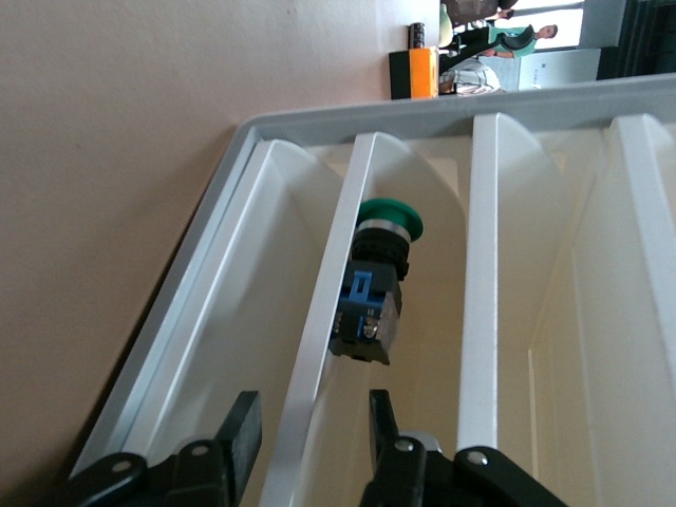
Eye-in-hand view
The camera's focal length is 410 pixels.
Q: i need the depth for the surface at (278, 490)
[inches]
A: 5.8
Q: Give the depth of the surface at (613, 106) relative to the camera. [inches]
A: 7.9
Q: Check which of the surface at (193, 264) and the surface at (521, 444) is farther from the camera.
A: surface at (521, 444)
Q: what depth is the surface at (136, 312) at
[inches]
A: 7.5
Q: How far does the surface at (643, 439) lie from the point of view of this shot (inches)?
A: 5.9
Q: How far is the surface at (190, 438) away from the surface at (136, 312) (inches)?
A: 2.5
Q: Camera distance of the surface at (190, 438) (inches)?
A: 6.6
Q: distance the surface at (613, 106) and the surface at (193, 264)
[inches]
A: 8.7
